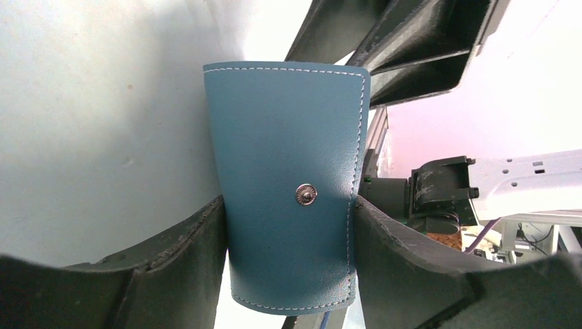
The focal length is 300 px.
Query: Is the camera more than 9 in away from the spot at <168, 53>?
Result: No
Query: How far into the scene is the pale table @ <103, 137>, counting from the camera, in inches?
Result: Somewhere near 4.2 in.
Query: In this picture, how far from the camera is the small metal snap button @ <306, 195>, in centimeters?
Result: Approximately 11.6 cm.
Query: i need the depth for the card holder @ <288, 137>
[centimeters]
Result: About 11.0 cm from the camera.
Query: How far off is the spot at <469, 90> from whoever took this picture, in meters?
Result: Its depth is about 0.592 m.
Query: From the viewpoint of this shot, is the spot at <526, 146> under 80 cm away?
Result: Yes
